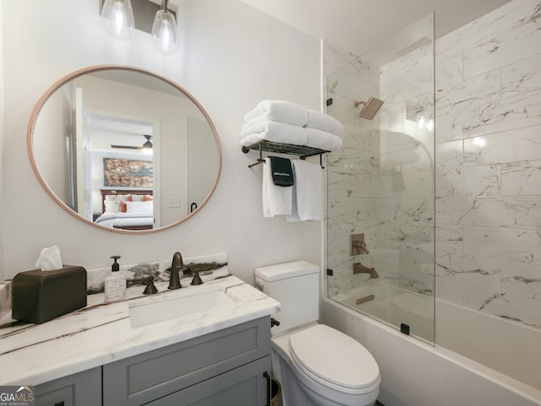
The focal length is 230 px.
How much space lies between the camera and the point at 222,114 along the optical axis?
1.41 metres

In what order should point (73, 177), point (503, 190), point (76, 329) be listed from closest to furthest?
point (76, 329), point (73, 177), point (503, 190)

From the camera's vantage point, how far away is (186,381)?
77cm

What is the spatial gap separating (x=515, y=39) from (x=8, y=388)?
2.80m

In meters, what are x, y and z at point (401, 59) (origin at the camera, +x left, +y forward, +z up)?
(-0.91, 1.57, 0.99)

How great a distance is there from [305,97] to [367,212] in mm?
1019

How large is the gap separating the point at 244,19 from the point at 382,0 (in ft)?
2.90

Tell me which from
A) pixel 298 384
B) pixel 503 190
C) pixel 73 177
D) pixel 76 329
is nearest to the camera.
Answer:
pixel 76 329

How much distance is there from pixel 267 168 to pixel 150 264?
2.63ft

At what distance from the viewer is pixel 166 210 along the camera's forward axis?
1.24 meters

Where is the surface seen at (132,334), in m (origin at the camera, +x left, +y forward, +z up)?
(0.43, 0.75, -0.42)

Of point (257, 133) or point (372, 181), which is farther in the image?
point (372, 181)

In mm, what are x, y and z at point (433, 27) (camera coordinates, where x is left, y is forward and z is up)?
(-923, 1282, 996)

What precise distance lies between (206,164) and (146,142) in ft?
1.02

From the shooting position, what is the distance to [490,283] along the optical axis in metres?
1.55

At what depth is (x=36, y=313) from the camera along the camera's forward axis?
32.0 inches

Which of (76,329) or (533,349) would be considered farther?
(533,349)

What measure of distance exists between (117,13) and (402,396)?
2.41 m

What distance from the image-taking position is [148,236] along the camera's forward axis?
121 cm

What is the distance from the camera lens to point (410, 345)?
1.26 m

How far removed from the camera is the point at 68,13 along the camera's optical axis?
1.06m

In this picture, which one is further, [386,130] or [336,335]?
[386,130]

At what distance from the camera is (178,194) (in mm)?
1270
